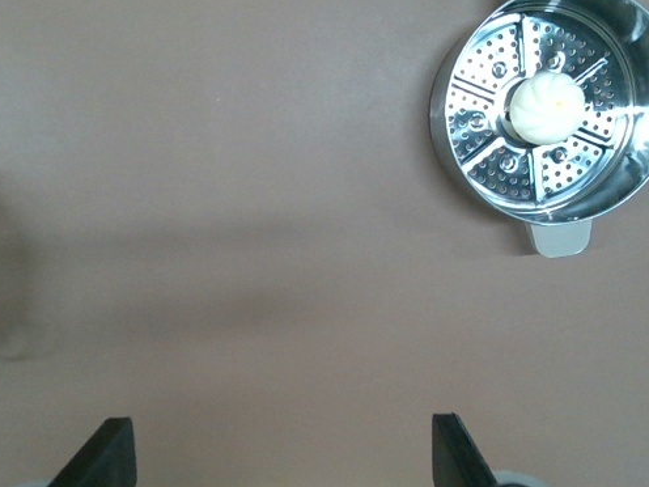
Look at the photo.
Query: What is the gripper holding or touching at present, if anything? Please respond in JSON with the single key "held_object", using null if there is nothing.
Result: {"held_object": null}
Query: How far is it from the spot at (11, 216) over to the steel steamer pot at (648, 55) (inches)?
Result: 29.3 inches
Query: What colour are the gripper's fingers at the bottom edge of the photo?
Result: The gripper's fingers are black.
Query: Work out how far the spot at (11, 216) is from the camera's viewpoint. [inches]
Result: 23.9 inches
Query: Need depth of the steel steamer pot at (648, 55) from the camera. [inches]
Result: 20.8 inches
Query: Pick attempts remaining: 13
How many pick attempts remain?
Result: There are 13 pick attempts remaining.
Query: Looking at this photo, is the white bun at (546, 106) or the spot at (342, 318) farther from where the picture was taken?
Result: The spot at (342, 318)
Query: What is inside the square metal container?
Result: The container is round; it holds a white bun.
